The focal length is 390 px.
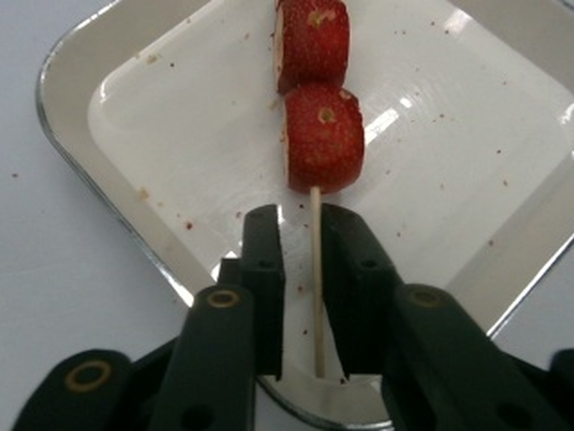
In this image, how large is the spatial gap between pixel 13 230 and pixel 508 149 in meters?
0.17

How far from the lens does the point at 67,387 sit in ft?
0.17

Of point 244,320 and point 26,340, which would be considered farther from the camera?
point 26,340

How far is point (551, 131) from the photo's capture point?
137 mm

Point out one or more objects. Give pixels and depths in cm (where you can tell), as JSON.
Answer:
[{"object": "bare skewer", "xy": [316, 270]}, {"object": "tray", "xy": [147, 88], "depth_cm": 13.4}]

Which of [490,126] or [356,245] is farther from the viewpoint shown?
[490,126]

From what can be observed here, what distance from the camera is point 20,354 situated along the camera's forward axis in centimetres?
10.9

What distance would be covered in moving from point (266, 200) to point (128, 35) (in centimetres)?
7.7

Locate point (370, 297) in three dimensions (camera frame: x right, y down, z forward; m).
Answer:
(0.015, 0.015, 0.073)

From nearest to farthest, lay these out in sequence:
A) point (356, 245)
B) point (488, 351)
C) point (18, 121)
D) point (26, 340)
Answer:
point (488, 351) < point (356, 245) < point (26, 340) < point (18, 121)

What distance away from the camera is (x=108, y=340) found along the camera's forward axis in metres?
0.11

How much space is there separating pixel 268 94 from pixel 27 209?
0.09 metres

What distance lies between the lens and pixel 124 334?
0.368 ft

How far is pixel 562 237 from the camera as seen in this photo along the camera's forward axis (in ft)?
0.38

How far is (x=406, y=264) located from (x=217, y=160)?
68 millimetres

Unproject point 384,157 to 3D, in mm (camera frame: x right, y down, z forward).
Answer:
(32, -19, 131)

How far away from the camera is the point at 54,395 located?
5.0cm

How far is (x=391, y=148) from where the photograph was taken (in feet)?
0.43
